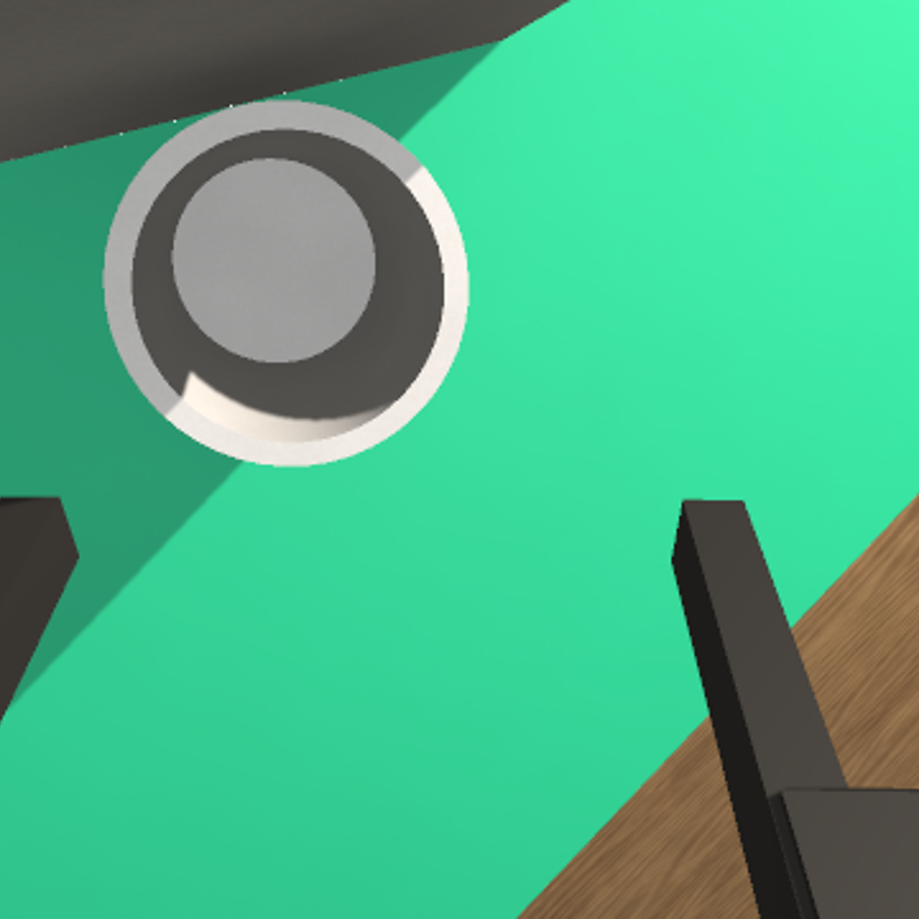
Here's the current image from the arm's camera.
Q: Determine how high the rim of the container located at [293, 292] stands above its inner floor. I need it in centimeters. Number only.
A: 7.3
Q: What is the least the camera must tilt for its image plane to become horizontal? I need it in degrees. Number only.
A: 20
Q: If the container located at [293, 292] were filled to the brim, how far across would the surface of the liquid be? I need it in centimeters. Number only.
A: 5.1
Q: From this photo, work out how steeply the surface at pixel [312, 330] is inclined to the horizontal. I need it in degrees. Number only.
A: 0
